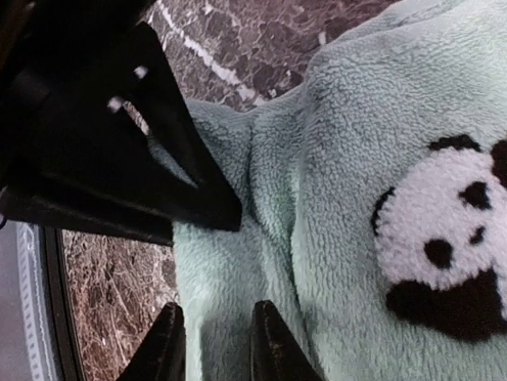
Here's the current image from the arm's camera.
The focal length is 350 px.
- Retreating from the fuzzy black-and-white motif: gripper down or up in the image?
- down
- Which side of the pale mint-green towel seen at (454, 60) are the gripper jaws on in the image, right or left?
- left
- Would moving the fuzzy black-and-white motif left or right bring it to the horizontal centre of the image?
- left
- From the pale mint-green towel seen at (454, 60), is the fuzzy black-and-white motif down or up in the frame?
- down
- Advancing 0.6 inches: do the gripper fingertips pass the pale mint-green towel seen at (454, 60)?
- no
